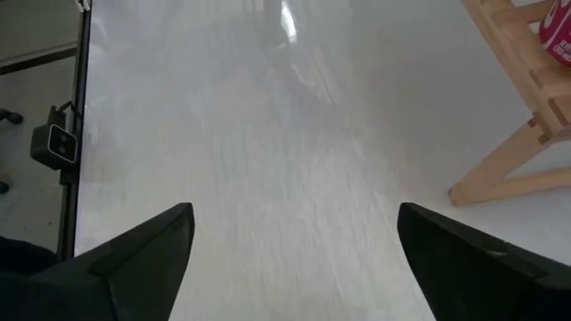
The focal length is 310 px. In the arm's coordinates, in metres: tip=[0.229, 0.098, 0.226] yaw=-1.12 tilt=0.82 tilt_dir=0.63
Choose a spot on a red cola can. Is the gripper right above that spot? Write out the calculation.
Red cola can: at (555, 26)
Where the gripper would land: (323, 282)
Offset right in the picture ≈ 0.157 m
Offset up in the picture ≈ 0.129 m
Picture right, in the arm's axes = (cos(yaw), sin(yaw)) = (cos(-1.12), sin(-1.12)) = (0.436, -0.900)
Picture up, in the arm's axes = (-sin(yaw), cos(yaw)) = (0.900, 0.436)
Move = offset right × picture right + offset up × picture up = 0.157 × (0.436, -0.900) + 0.129 × (0.900, 0.436) = (0.185, -0.085) m
Goal = tip + move = (0.229, 0.098) + (0.185, -0.085) = (0.414, 0.013) m
Distance to move = √(0.185² + (-0.085)²) = 0.204 m
Lined up (within 0.02 m)? 0.204 ≥ 0.02, so no
